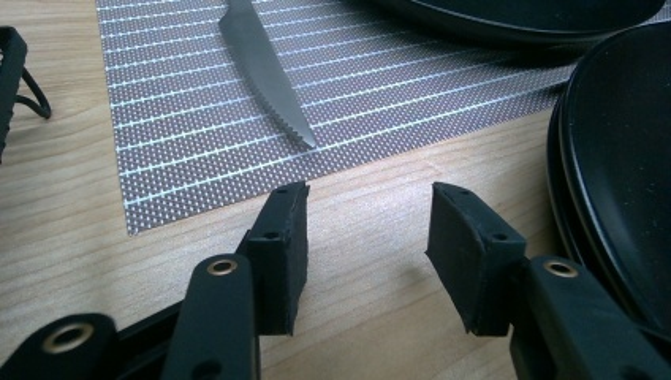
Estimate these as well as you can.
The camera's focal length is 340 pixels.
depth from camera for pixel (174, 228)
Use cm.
11.2 centimeters

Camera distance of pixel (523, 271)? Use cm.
6.9 centimeters

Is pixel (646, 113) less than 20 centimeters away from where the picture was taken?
yep

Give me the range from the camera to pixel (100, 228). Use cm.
11.0 centimeters

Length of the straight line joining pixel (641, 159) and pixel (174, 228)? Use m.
0.163 meters

